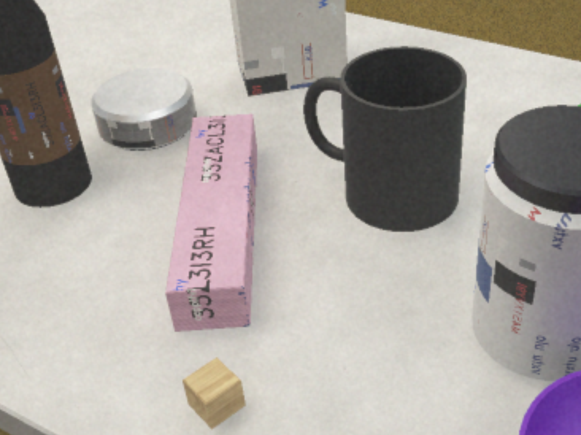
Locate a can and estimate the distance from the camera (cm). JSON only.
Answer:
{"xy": [143, 108], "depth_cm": 66.2}

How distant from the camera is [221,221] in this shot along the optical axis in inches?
21.29

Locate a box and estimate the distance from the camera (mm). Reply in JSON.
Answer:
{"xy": [215, 227], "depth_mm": 536}

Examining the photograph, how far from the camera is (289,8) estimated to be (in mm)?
686

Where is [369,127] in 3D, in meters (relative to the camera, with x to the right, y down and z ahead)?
(0.052, -0.059, 0.526)

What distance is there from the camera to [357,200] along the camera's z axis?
0.577 m

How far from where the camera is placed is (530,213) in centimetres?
39.0

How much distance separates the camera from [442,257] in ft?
1.799

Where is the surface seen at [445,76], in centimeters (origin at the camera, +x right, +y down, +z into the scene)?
(11.1, -10.1, 56.5)

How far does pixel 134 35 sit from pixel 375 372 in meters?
0.509

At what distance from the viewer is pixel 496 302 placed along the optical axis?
1.452 ft

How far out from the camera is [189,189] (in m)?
0.571

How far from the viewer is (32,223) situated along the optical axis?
0.614 m

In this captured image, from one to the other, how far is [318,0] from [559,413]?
41.1 cm
